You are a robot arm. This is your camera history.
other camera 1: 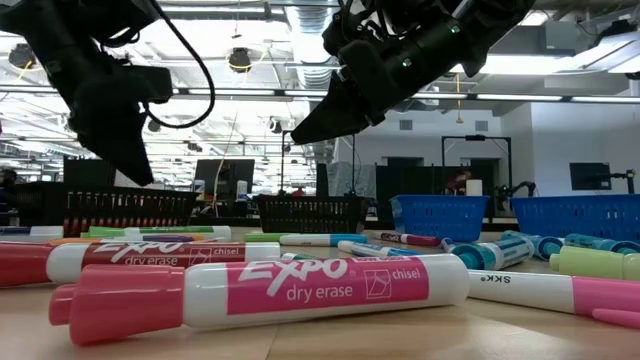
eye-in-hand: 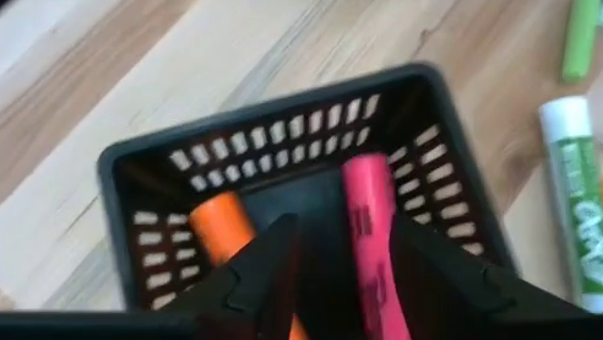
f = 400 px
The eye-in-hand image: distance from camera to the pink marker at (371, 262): 0.139 meters
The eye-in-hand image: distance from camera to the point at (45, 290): 0.164 meters
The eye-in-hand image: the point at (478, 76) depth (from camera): 0.186 meters
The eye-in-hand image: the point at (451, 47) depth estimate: 0.189 meters
